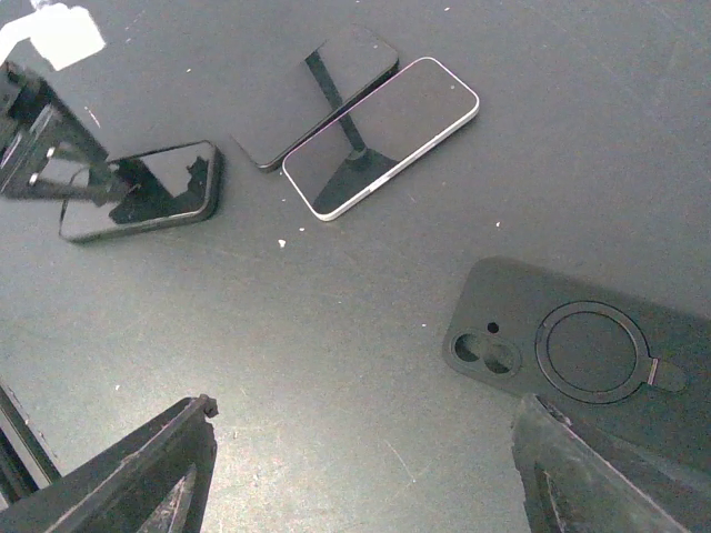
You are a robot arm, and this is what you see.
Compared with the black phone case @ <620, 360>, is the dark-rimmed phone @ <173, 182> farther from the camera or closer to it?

farther

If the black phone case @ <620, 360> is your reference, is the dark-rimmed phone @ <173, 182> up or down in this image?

up

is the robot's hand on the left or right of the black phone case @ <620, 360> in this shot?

left

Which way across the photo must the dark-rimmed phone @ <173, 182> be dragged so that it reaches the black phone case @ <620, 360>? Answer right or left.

right

